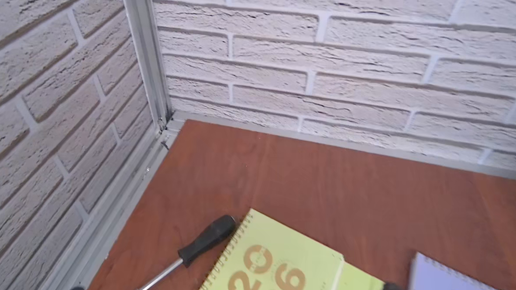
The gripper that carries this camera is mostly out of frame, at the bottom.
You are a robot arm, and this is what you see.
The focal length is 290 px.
Relative to my fingers, the black-handled screwdriver near (214,234) is on my left.
The along-axis distance from the fingertips to the black-handled screwdriver near (214,234) works out to 23.6 cm.
